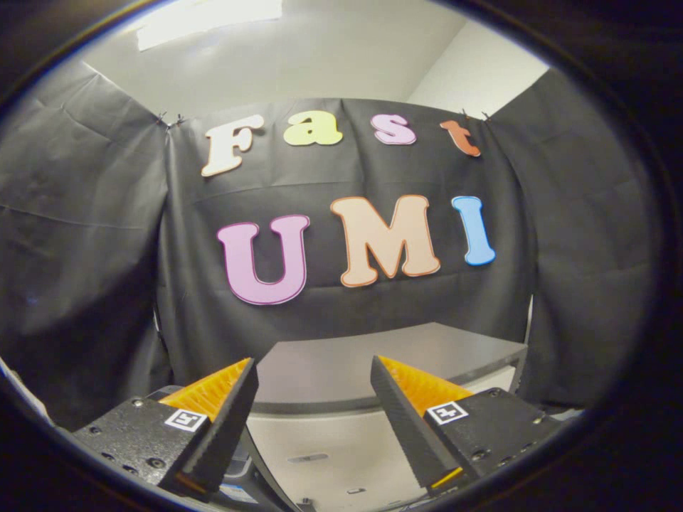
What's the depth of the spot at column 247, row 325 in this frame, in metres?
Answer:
0.506 metres
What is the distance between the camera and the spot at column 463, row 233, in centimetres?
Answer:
61.3 centimetres
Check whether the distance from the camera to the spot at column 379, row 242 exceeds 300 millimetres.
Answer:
yes
